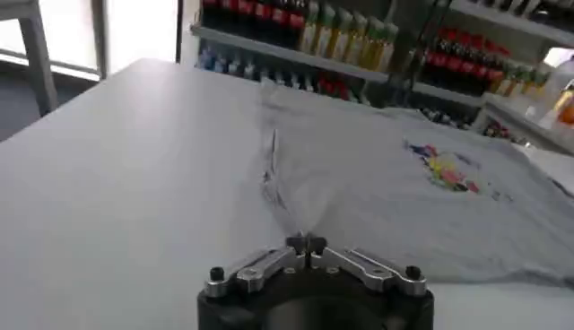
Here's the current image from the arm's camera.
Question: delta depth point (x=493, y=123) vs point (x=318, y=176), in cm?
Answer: 117

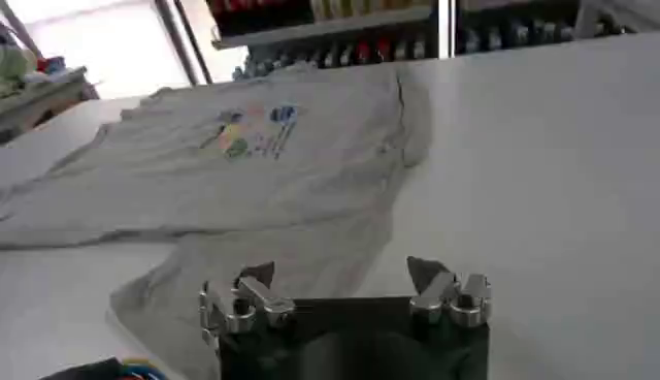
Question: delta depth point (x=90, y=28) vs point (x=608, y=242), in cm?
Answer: 202

